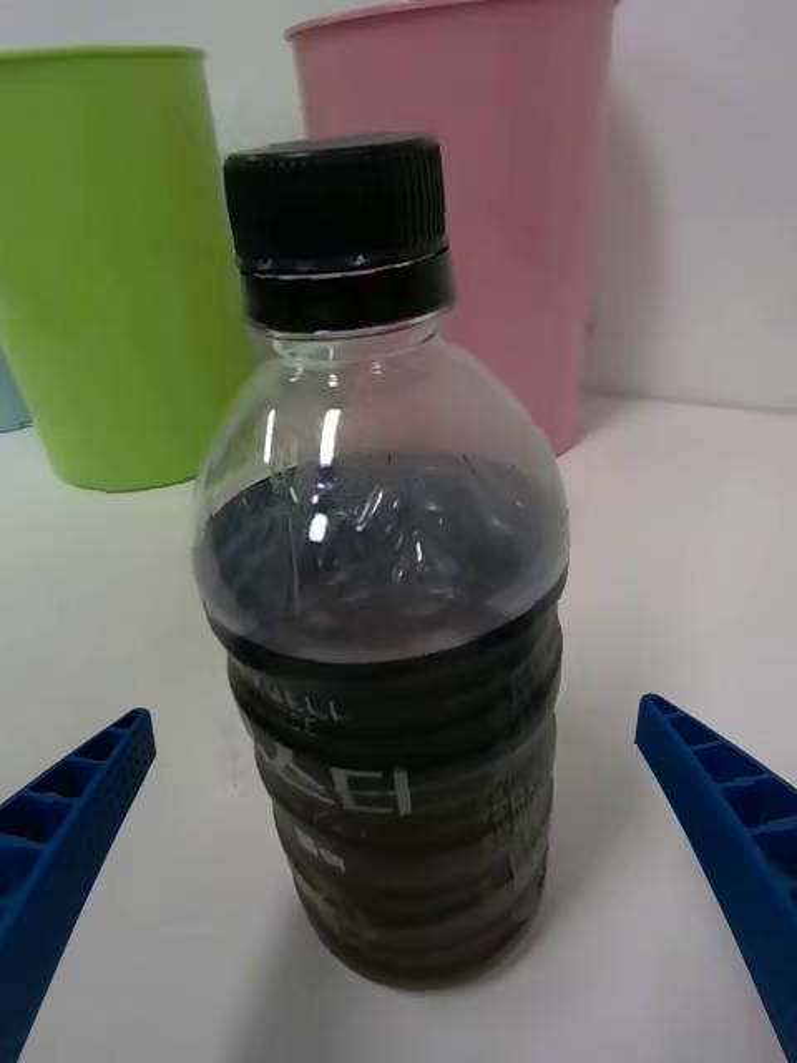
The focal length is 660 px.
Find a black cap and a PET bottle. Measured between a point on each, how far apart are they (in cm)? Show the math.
Black cap: pixel (339, 206), depth ~ 8.0 cm
PET bottle: pixel (384, 582), depth ~ 9.4 cm
Gap in the image plane ~ 4.7 cm
Depth gap = 9.4 - 8.0 = 1.4 cm
Straight-line distance = sqrt(gap in the image plane**2 + depth gap**2) = sqrt(4.7**2 + 1.4**2) = 4.9 cm
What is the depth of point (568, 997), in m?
0.157
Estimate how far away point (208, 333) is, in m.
0.379
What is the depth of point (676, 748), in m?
0.119
